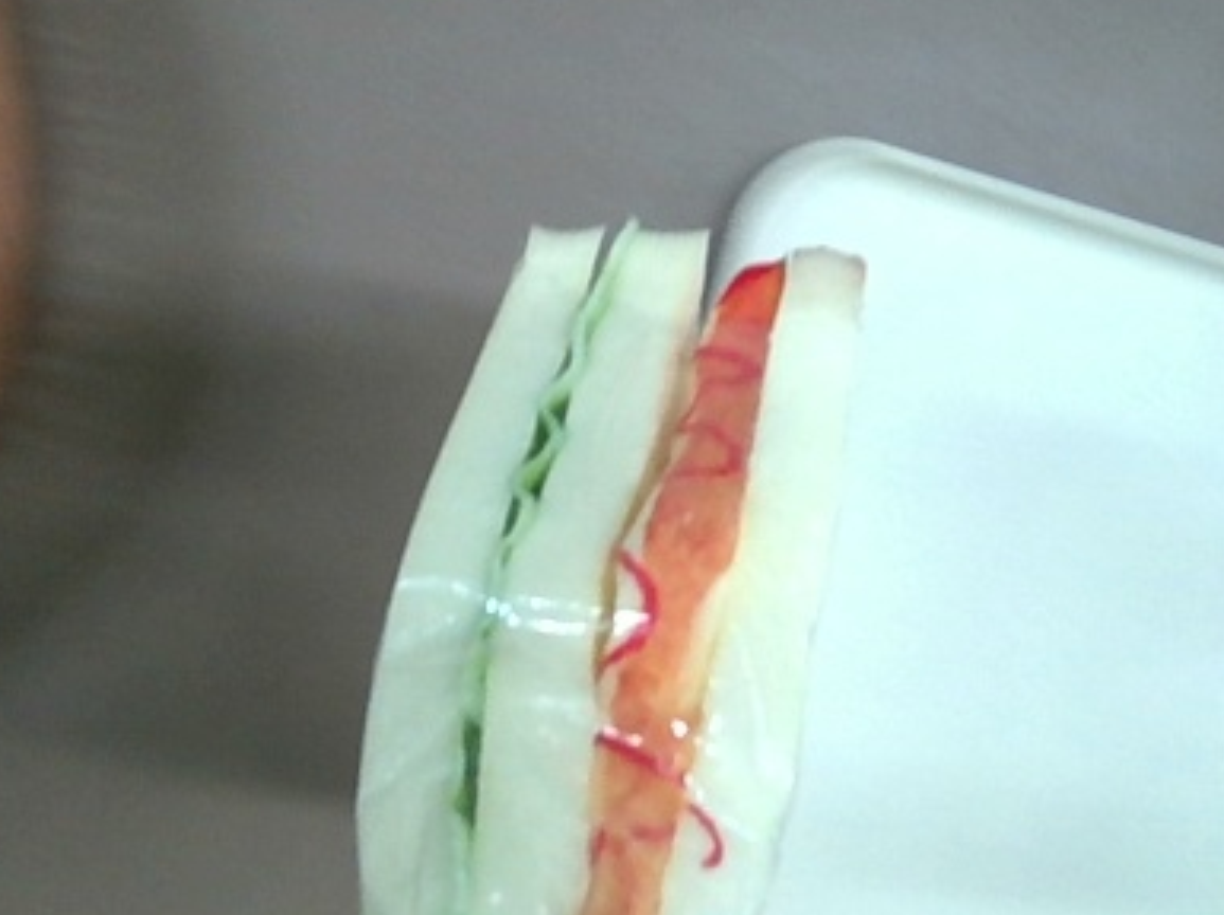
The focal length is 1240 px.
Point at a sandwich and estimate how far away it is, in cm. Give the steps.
Pixel: (592, 659)
Endpoints: (373, 694), (795, 758)
Size in pixels = √((795 - 373)² + (758 - 694)²) = 427 px
True size ≈ 4.3 cm
Distance = focal length × true size / size in pixels = 1240 × 4.3 / 427 = 12.5 cm
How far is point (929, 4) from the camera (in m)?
0.350
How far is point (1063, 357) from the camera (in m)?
0.372
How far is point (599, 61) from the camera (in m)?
0.343
